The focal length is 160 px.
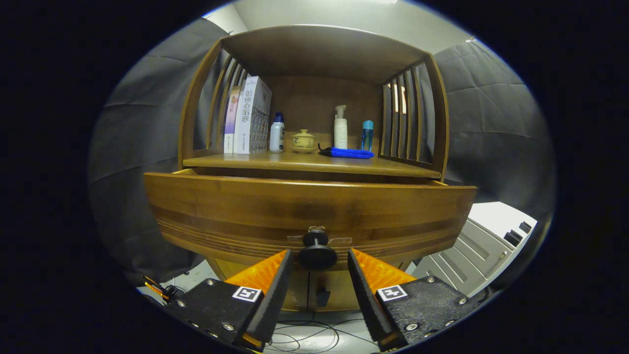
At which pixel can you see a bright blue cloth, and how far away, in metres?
(346, 153), 0.426 metres

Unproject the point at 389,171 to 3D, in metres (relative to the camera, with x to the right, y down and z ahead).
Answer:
(0.123, -0.024, 0.261)

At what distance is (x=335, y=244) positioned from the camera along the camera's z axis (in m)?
0.151

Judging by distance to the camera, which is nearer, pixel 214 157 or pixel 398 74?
pixel 214 157

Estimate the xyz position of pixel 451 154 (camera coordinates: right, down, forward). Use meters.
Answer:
(0.903, -0.228, 0.792)

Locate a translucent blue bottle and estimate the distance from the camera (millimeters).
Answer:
[367, 134], 492 millimeters

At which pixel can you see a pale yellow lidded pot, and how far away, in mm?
[303,140], 456 mm

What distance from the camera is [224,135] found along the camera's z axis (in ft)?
1.261

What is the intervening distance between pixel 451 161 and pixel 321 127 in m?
0.920

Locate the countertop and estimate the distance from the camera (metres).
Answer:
[304,163], 0.255 metres

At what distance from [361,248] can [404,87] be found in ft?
1.720

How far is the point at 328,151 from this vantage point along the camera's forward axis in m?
0.437

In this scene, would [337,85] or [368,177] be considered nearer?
[368,177]

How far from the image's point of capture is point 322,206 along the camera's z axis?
14.2 cm

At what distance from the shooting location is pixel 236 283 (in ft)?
0.246

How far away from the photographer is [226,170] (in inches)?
10.30

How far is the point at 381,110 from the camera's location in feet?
1.817

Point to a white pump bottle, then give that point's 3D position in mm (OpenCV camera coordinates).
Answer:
[340, 128], at (70, -205, 488)

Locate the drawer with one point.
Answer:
(309, 206)

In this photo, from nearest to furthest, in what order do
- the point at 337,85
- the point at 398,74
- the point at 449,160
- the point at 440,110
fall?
1. the point at 440,110
2. the point at 398,74
3. the point at 337,85
4. the point at 449,160

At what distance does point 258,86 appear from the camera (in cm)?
33.3

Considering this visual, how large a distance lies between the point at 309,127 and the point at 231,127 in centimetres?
28.5

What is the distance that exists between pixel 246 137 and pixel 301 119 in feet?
0.879
